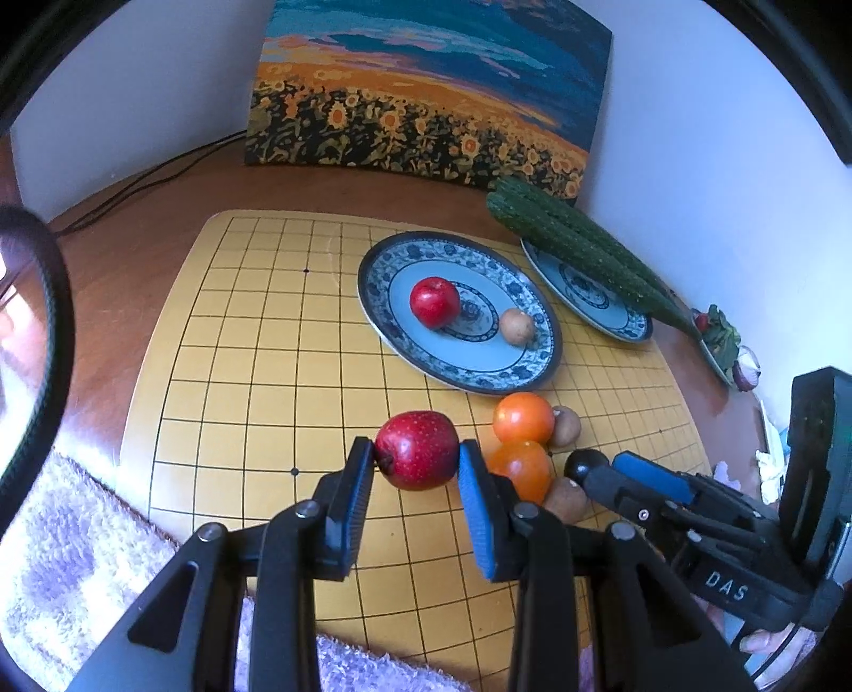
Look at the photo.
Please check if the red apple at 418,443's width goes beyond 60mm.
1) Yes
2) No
2
